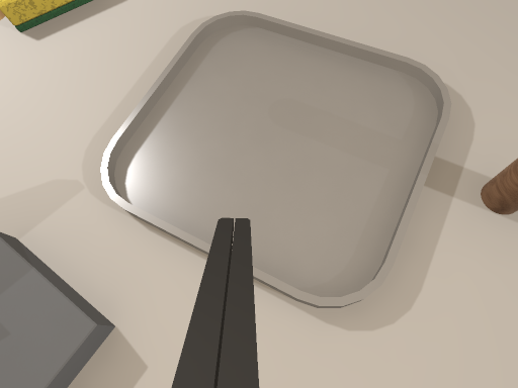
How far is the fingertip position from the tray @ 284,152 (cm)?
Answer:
10.1
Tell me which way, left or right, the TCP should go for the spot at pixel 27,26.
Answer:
left
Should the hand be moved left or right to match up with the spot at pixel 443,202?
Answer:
right
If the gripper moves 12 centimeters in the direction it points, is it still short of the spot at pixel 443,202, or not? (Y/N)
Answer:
N.
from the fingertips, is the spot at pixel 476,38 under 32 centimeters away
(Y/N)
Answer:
Y.
